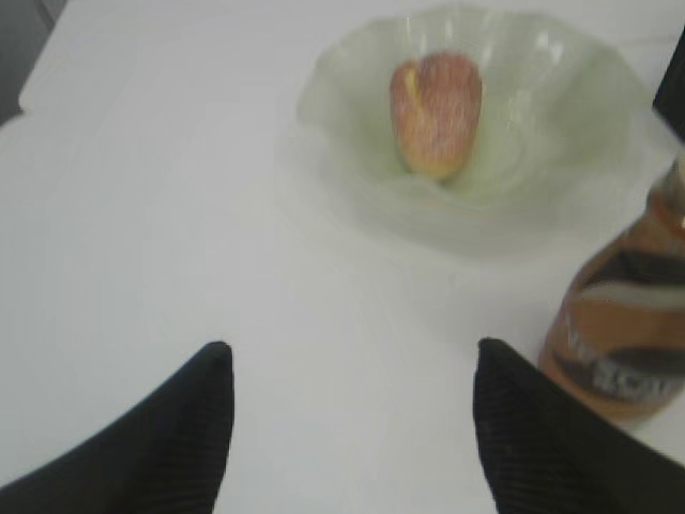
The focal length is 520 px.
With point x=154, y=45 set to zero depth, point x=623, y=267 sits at -34.0 cm.
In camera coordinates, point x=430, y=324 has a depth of 29.8 cm.
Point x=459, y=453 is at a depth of 25.3 cm.
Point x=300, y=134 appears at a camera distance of 41.7 cm.
